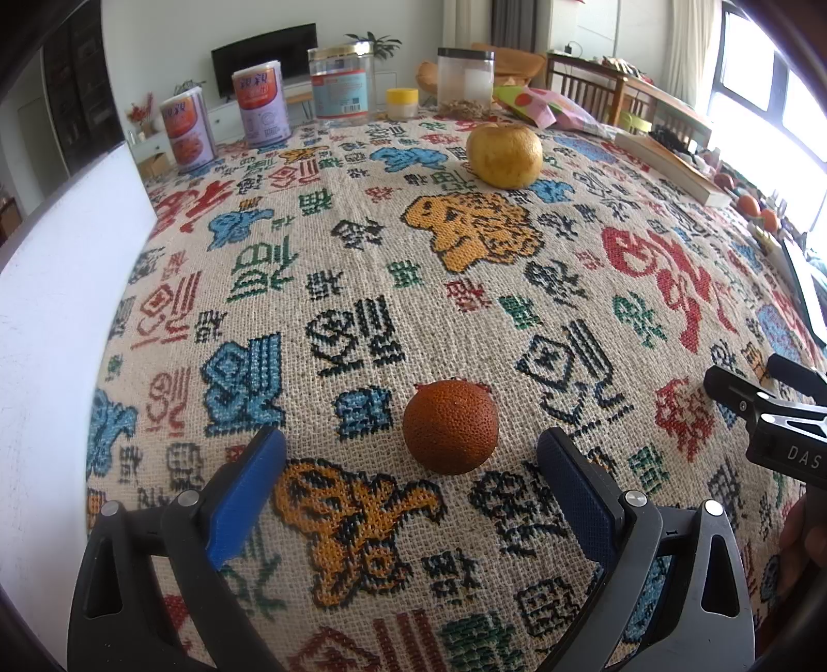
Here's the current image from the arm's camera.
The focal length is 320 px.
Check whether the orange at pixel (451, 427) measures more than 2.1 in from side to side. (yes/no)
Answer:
No.
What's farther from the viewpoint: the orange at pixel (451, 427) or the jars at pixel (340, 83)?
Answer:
The more distant is the jars.
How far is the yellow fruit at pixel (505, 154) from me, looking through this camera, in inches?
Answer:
About 8.0 in.
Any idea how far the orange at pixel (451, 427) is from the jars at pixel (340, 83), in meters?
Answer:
approx 0.435 m
